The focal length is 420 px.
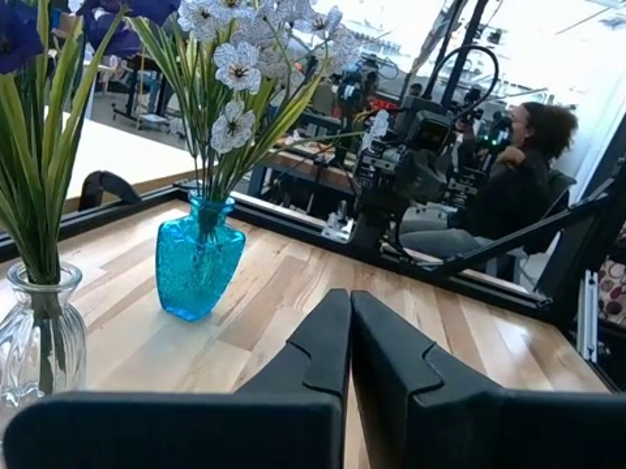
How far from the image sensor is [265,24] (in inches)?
11.37

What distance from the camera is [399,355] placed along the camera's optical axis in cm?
7.0

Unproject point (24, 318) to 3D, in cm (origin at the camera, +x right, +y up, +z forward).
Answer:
(-16.3, -4.8, 23.7)

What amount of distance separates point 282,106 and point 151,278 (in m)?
0.272

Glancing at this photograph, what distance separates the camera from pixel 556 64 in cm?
439.6

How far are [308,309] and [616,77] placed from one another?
4897mm

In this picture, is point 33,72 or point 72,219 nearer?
point 33,72

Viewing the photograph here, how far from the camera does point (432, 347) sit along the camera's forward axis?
0.240 feet

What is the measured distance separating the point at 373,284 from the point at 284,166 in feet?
4.056

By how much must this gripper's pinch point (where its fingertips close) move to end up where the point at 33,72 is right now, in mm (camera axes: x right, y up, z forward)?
(-129, 88, 68)

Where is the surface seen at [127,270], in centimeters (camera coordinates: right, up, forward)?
(-21.8, -4.2, 49.5)

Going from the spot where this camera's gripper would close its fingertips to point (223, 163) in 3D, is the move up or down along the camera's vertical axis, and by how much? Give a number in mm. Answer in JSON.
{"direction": "up", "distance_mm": 83}

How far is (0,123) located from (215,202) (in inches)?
9.26

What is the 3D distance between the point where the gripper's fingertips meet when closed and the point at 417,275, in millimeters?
673

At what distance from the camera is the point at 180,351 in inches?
15.17

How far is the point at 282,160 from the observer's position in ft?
6.018

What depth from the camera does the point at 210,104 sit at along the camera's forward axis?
35.4cm

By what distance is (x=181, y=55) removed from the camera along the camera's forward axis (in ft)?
1.153

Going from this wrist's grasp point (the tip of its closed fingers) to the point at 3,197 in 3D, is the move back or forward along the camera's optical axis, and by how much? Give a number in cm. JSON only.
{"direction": "forward", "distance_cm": 8.0}

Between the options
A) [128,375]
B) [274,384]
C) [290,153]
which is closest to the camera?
[274,384]

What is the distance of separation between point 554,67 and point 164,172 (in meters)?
4.777

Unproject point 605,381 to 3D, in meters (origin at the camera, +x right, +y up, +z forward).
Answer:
(0.416, -0.208, 0.590)

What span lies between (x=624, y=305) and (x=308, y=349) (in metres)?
3.607

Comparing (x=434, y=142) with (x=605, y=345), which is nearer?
(x=434, y=142)

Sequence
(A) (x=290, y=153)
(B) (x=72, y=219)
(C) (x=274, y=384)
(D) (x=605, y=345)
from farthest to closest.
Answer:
1. (A) (x=290, y=153)
2. (D) (x=605, y=345)
3. (B) (x=72, y=219)
4. (C) (x=274, y=384)

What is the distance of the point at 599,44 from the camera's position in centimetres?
416.1

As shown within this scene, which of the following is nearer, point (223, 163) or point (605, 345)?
point (223, 163)
